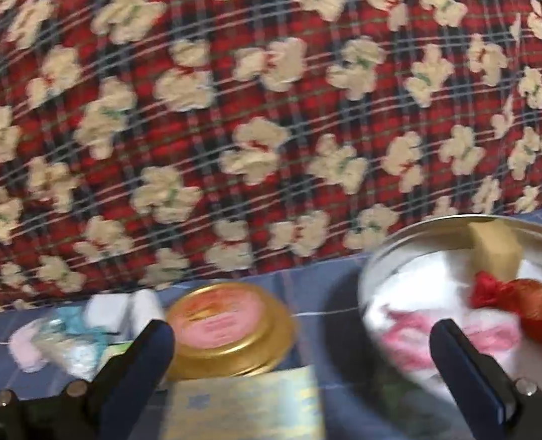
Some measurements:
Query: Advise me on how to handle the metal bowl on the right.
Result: Grip it firmly by the rim and keep it level so that nothing inside spills out.
Query: how far apart point (524, 233) and the teddy-print quilt seen at (259, 92)
[mm] Answer in JSON.
Result: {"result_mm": 343}
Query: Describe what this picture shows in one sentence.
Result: Two dark gripper fingers reach over a dark blue surface holding a gold round container, a metal bowl of mixed items and some small objects, with a red plaid fabric patterned with cream figures behind them.
Query: Kindly provide the distance between point (307, 44) and point (387, 211). [mm] Answer in JSON.
Result: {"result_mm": 238}
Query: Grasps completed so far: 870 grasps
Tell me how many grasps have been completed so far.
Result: So far, 870 grasps have been completed.
Query: So how far away from us is the teddy-print quilt seen at (259, 92) in this picture in mm? Answer in JSON.
Result: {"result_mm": 304}
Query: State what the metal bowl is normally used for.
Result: It is normally used for holding or mixing things such as food.
